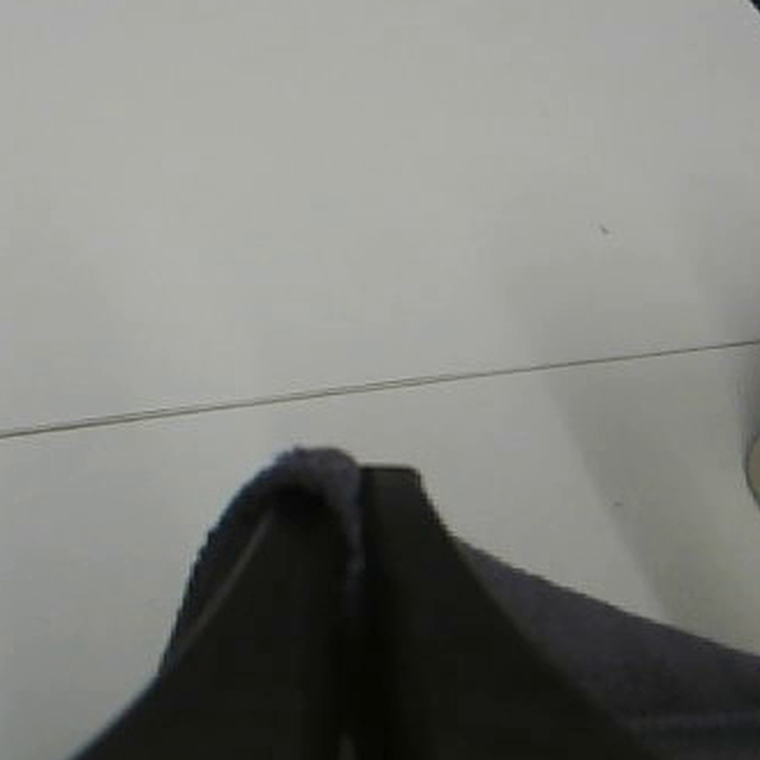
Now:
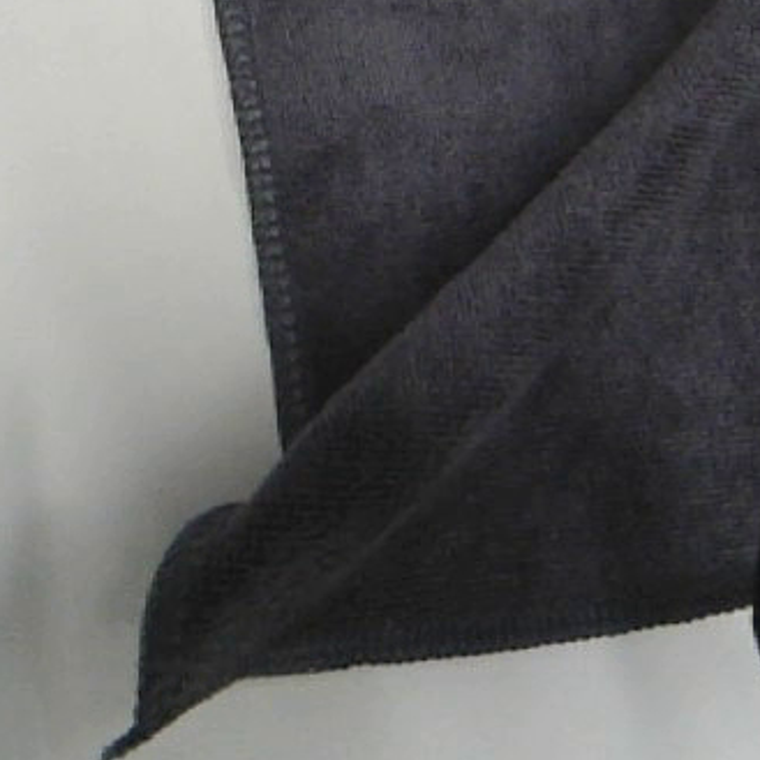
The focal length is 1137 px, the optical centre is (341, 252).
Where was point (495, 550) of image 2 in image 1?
out of view
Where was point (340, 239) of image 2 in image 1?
out of view
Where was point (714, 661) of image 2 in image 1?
out of view
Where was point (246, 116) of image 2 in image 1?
out of view
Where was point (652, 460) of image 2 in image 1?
out of view
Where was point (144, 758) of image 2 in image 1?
out of view
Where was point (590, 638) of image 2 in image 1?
out of view
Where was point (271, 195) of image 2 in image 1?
out of view
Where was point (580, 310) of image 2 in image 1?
out of view
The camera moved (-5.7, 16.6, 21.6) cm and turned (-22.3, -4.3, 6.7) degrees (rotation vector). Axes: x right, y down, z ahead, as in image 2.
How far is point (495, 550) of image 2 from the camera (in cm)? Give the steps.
Match in image 1: out of view, so can't triangulate
Estimated depth ≈ 19.7 cm
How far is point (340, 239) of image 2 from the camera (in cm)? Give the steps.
Match in image 1: out of view, so can't triangulate
Estimated depth ≈ 21.7 cm
